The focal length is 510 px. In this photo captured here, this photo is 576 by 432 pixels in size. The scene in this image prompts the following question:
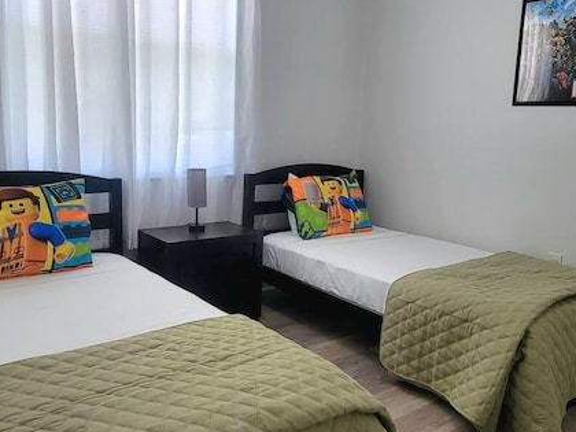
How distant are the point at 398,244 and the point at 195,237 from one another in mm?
1272

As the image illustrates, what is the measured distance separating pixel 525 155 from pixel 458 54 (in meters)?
0.80

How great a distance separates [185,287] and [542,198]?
6.76 feet

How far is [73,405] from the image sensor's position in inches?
49.7

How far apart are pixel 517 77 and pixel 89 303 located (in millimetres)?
2602

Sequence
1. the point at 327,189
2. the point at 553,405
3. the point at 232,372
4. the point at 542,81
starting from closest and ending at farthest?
the point at 232,372 → the point at 553,405 → the point at 542,81 → the point at 327,189

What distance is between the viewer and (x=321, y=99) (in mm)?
3719

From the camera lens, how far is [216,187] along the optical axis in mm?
3270

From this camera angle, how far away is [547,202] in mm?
2919

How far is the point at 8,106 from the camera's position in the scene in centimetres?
244

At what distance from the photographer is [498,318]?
209 cm

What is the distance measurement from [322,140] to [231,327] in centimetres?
227

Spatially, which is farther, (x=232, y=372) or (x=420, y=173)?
(x=420, y=173)

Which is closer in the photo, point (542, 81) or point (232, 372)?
point (232, 372)

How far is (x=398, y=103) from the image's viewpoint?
369 cm

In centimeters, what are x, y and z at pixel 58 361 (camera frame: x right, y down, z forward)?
(-66, 42, 148)

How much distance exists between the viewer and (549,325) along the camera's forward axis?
2105mm

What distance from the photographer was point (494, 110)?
313 cm

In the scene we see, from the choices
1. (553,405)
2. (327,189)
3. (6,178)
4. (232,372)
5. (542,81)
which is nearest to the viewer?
(232,372)

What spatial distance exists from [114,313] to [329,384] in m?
0.91

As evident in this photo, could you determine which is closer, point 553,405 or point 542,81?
point 553,405

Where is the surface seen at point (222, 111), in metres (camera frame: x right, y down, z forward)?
(-0.41, -0.65, 3.16)

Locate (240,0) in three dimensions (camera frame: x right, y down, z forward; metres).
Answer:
(-0.29, -1.33, 3.11)
